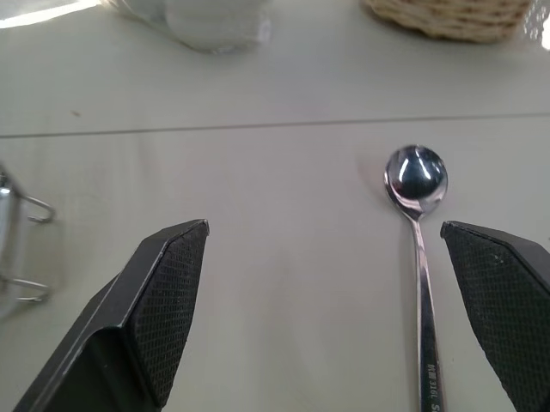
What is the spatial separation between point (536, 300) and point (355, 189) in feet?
0.540

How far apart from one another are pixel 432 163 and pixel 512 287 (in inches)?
6.34

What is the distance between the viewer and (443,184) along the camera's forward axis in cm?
21.1

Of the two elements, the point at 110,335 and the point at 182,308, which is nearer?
the point at 110,335

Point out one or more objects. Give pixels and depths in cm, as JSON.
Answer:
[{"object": "metal spoon", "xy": [415, 224], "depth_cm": 20.8}]

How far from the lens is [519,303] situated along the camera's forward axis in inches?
2.69

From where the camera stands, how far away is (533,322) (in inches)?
2.55

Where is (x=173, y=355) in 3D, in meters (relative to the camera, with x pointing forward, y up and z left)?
(0.073, -0.033, 0.022)

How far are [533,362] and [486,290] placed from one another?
18 mm

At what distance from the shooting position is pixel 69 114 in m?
0.252

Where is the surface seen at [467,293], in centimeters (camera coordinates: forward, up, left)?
(8.9, -2.3, -5.2)

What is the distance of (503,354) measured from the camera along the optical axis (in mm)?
73

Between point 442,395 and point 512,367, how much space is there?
93mm

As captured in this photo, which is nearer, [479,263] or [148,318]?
[148,318]

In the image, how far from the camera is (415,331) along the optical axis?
0.166m

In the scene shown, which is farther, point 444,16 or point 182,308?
point 444,16

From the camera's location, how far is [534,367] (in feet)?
0.211

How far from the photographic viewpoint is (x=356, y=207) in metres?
0.217
